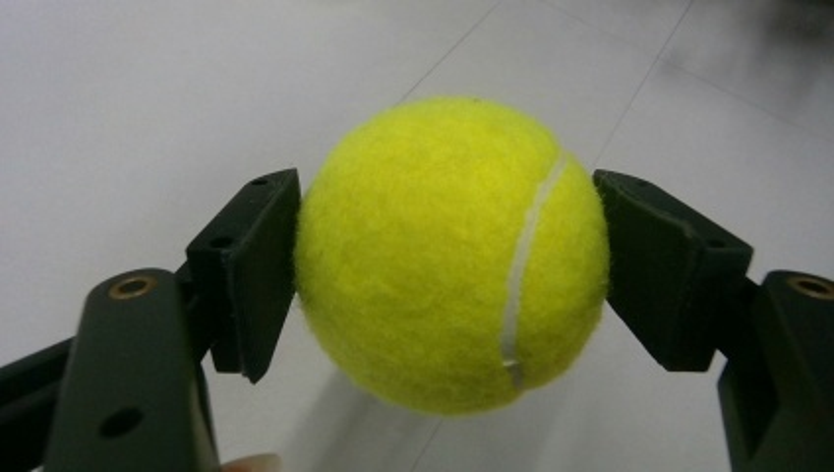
(1) Before I do anything, I need to know how wide the tennis ball @ [453, 242] is. Answer in cm.
Solution: 6.6
(2) Estimate depth: the tennis ball @ [453, 242]. Answer in cm.
Solution: 7.5
